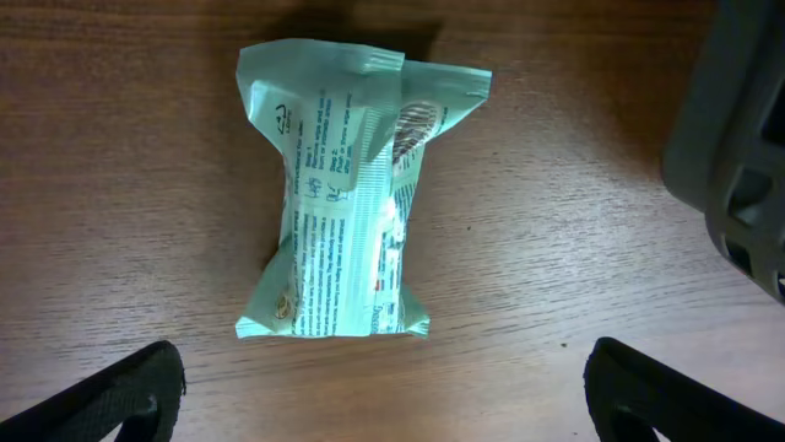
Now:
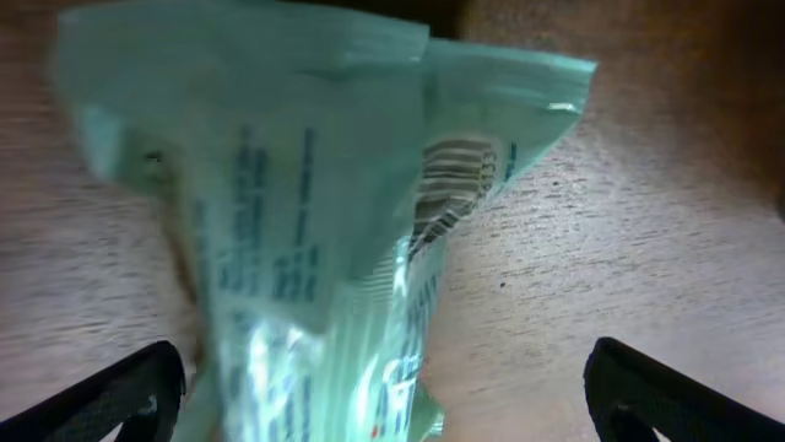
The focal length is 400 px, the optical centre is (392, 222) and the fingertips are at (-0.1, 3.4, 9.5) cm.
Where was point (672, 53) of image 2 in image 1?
[553, 72]
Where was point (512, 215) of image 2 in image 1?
[470, 174]
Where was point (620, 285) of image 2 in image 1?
[558, 239]
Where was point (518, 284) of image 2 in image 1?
[480, 229]
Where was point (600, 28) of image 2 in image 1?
[507, 58]
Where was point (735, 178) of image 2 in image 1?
[623, 157]
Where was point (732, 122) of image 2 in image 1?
[608, 117]
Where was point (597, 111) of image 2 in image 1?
[514, 107]
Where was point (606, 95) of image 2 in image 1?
[518, 97]
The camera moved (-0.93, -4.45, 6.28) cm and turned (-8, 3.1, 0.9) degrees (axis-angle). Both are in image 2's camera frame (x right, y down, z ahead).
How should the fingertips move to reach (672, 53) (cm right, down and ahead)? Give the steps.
In image 1: (553, 72)
Lens distortion: small
With the camera's turn undone = (553, 72) rotated by (8, -3.1, -0.9) degrees = (535, 6)
Disparity in x = 535 − 672 = -137 px
Pixels from centre = 535 − 392 = 143 px
Depth = (focal length × move right − pixels from centre × move ahead) ÷ disparity = (400 × (-0.93) − 143 × 6.28) ÷ (-137) = (-372 − 898.04) ÷ (-137) = -1270.04 ÷ (-137) = 9.3 cm
Right of the camera = (x − centre x) × depth ÷ focal length = (672 − 392) × 9.3 ÷ 400 = 6.5 cm
Down from the camera = (y − centre y) × depth ÷ focal length = (53 − 222) × 9.3 ÷ 400 = -3.9 cm
From the fingertips = (right, down, depth) − fingertips = (6.5, -3.9, 9.3) − (-0.1, 3.4, 9.5) = (6.6, -7.3, -0.2) cm
Would closing now pinch that exact spot? no
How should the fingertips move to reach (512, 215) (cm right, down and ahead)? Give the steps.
In image 1: (470, 174)
Lens distortion: small
With the camera's turn undone = (470, 174) rotated by (8, -3.1, -0.9) degrees = (448, 116)
Disparity in y = 116 − 215 = -99 px
Pixels from centre = 116 − 222 = -106 px
Depth = (focal length × move down − pixels from centre × move ahead) ÷ disparity = (400 × (-4.45) − (-106) × 6.28) ÷ (-99) = (-1780 − (-665.68)) ÷ (-99) = -1114.32 ÷ (-99) = 11.3 cm
Right of the camera = (x − centre x) × depth ÷ focal length = (512 − 392) × 11.3 ÷ 400 = 3.4 cm
Down from the camera = (y − centre y) × depth ÷ focal length = (215 − 222) × 11.3 ÷ 400 = -0.2 cm
From the fingertips = (right, down, depth) − fingertips = (3.4, -0.2, 11.3) − (-0.1, 3.4, 9.5) = (3.5, -3.6, 1.8) cm
Would closing now pinch that exact spot? no
